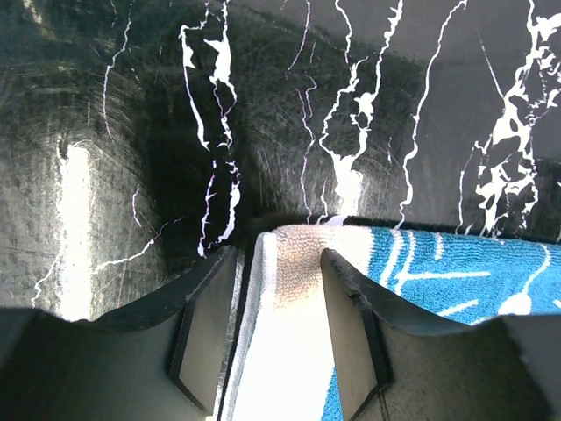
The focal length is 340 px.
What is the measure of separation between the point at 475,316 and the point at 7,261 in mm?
239

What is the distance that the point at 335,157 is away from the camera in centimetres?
15.5

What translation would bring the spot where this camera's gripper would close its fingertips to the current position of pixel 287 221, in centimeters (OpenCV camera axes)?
(0.5, -1.6, 0.8)

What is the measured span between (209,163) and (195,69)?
0.116ft

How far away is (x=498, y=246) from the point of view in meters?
0.189

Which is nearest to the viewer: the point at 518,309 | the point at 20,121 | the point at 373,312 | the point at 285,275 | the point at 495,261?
the point at 373,312

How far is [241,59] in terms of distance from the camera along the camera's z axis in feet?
0.428

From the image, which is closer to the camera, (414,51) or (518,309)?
(414,51)

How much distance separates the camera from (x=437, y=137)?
0.170 metres

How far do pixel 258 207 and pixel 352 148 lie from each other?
5.1 centimetres

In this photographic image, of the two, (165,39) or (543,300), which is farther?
(543,300)

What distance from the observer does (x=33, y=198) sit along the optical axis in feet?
0.401

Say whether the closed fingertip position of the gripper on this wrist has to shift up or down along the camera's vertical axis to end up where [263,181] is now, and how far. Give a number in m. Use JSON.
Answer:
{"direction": "up", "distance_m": 0.033}

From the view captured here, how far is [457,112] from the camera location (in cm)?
16.9

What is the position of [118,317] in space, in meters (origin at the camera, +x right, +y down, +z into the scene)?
(-0.034, 0.022, 0.070)

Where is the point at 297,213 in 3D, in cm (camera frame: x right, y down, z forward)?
(0.7, 0.0, 15.8)

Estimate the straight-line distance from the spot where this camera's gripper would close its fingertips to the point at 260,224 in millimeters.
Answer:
17

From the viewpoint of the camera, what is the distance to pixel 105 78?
118mm

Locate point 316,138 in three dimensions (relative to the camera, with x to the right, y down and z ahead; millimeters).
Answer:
(15, -33, 150)

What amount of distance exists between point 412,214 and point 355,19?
0.097 m

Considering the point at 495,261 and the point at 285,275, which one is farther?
the point at 495,261

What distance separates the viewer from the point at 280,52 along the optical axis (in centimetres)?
13.4

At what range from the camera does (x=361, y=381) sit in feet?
0.257

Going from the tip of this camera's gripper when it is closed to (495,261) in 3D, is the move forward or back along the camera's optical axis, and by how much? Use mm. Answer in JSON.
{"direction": "forward", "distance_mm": 42}

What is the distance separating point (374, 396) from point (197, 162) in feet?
0.340

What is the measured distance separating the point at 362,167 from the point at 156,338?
0.125 meters

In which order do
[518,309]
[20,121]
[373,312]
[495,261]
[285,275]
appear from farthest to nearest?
[518,309] → [495,261] → [285,275] → [20,121] → [373,312]
